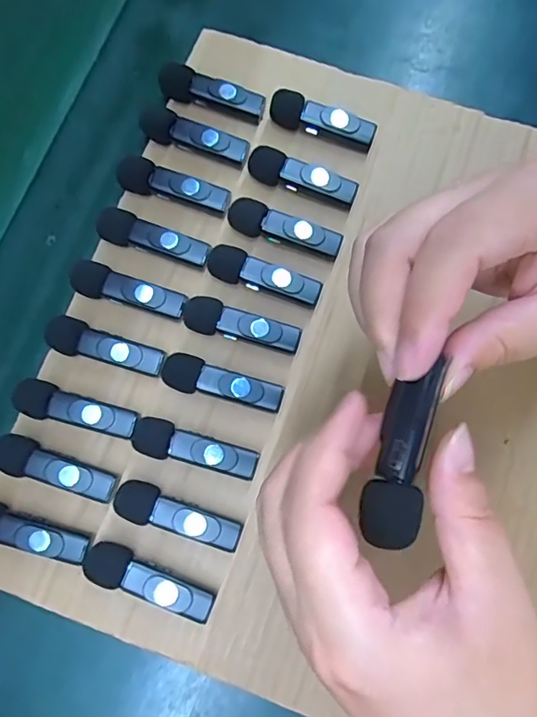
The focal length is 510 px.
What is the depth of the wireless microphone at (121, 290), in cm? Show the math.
Edges: (71, 273), (182, 310)
Real size across the line of sight ~ 6.5 cm
Apparent size = sqrt((182 - 71)**2 + (310 - 273)**2) = 117 px
Distance = focal length * real size / apparent size = 510 * 6.5 / 117 = 28.3 cm
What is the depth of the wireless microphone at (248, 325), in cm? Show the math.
Edges: (182, 311), (300, 337)
Real size across the line of sight ~ 6.6 cm
Apparent size = sqrt((300 - 182)**2 + (337 - 311)**2) = 121 px
Distance = focal length * real size / apparent size = 510 * 6.6 / 121 = 27.8 cm
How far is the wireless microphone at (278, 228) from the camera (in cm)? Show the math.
Edges: (228, 209), (338, 253)
Real size across the line of sight ~ 6.8 cm
Apparent size = sqrt((338 - 228)**2 + (253 - 209)**2) = 118 px
Distance = focal length * real size / apparent size = 510 * 6.8 / 118 = 29.4 cm
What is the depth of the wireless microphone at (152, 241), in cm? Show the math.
Edges: (97, 220), (207, 257)
Real size across the line of sight ~ 6.6 cm
Apparent size = sqrt((207 - 97)**2 + (257 - 220)**2) = 116 px
Distance = focal length * real size / apparent size = 510 * 6.6 / 116 = 29.0 cm
